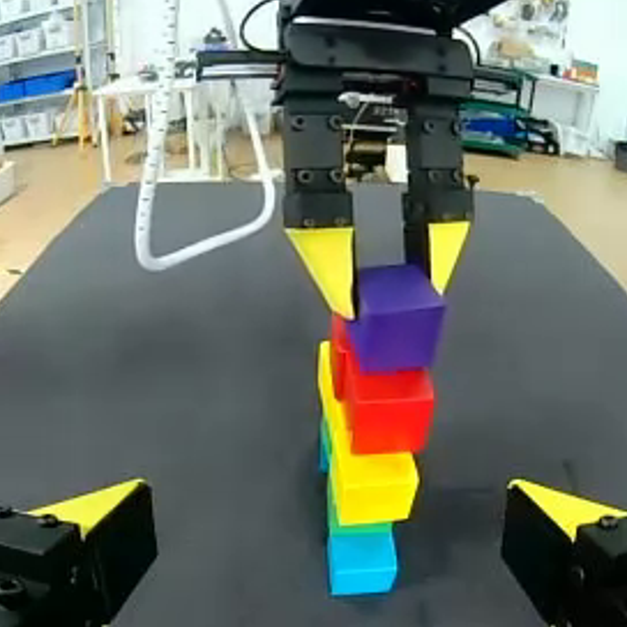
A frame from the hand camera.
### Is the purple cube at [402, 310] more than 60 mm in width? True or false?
False.

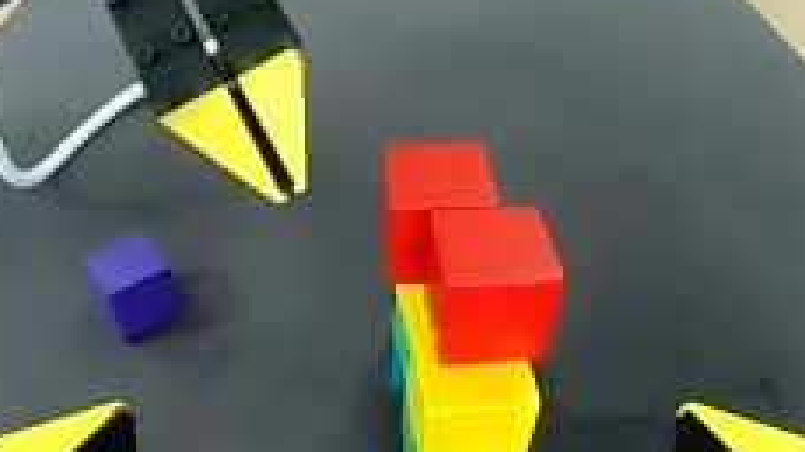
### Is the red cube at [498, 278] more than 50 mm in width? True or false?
False.

